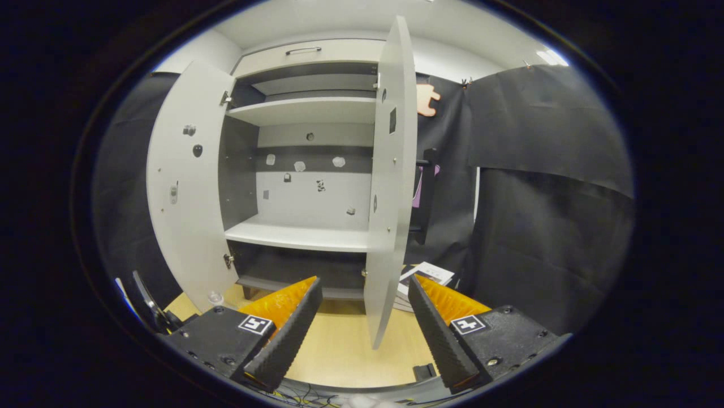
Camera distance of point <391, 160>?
around 23.6 centimeters
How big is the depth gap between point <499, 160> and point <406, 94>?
around 52.9 centimeters
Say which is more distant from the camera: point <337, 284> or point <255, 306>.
point <337, 284>
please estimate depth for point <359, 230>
around 64.3 centimeters
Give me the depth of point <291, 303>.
around 10.0 centimeters
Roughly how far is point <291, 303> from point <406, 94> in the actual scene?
around 24.7 centimeters
